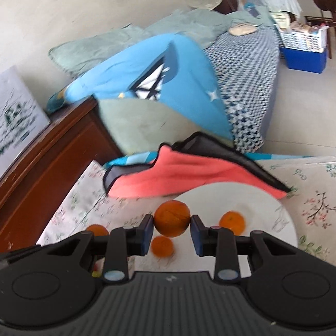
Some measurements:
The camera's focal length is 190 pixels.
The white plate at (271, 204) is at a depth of 0.219 m.
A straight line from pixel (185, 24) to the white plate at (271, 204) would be 1.251 m long.
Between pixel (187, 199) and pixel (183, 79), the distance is 0.196 m.
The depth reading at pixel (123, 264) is 0.062 m.
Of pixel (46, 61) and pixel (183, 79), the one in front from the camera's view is pixel (183, 79).
